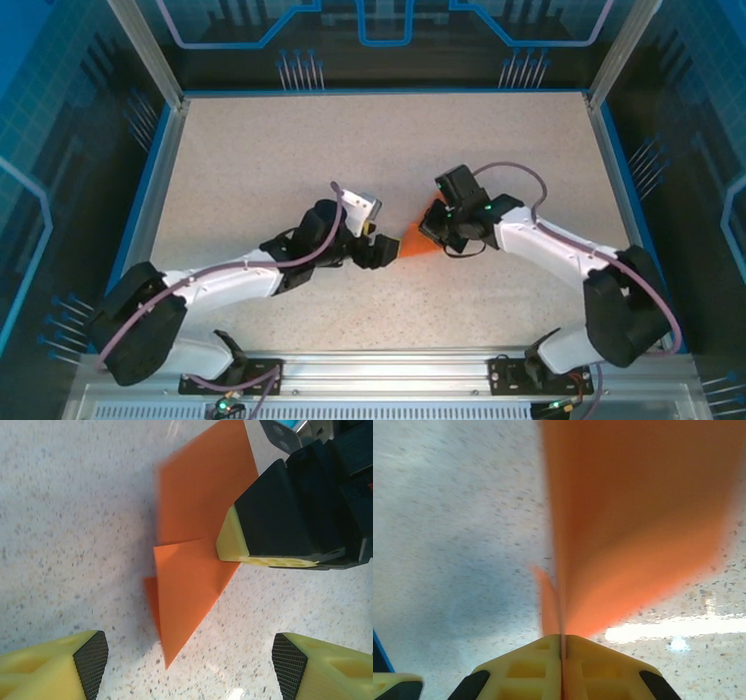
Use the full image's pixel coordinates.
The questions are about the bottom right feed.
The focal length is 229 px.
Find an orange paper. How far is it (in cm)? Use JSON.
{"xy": [635, 525], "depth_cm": 13.2}
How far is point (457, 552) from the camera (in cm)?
25.9
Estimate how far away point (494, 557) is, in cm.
22.8
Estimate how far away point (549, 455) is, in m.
0.161
